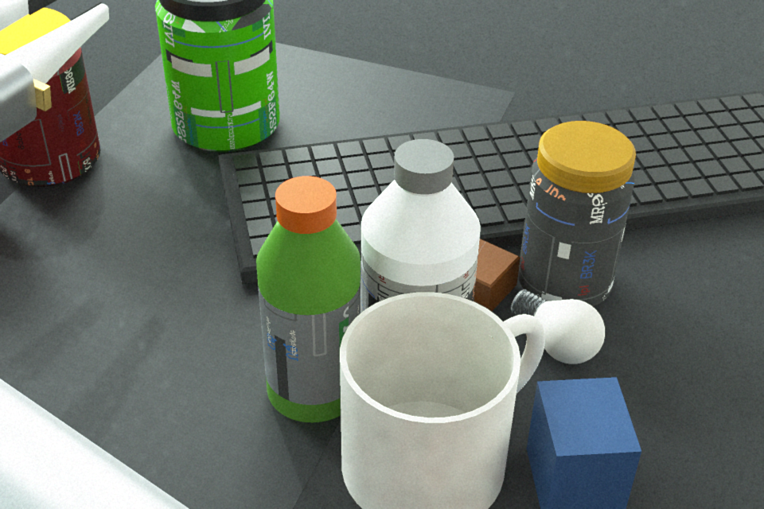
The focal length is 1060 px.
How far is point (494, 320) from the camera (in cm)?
53.5
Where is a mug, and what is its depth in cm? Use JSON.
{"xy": [430, 378], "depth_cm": 58.9}
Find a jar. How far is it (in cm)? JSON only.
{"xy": [576, 212], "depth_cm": 60.8}
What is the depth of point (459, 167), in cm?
75.0
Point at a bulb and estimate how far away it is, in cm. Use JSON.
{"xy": [564, 326], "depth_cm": 60.7}
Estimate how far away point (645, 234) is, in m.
0.724
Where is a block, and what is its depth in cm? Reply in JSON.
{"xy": [582, 444], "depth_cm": 51.5}
